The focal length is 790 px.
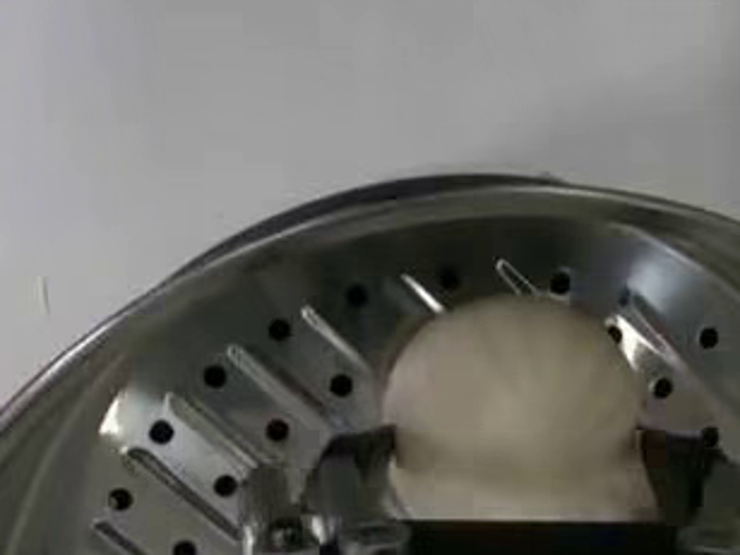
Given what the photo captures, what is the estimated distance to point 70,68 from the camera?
37.2cm

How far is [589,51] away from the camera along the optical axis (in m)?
0.377

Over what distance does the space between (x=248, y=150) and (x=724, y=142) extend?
0.239m

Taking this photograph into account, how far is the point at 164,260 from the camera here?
385mm

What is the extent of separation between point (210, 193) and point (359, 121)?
77mm

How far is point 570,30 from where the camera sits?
37.6cm

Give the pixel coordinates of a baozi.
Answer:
[510,404]

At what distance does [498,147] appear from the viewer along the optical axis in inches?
15.05

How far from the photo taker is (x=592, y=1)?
14.75 inches

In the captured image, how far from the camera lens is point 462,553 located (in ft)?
0.505

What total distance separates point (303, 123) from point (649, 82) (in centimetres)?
17.3

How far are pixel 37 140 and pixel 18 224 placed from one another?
39 mm

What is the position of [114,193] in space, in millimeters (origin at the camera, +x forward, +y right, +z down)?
(380, -115, -39)

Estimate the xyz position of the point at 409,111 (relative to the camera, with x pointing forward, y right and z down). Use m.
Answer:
(0.379, 0.020, -0.080)

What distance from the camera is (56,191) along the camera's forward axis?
0.379 meters
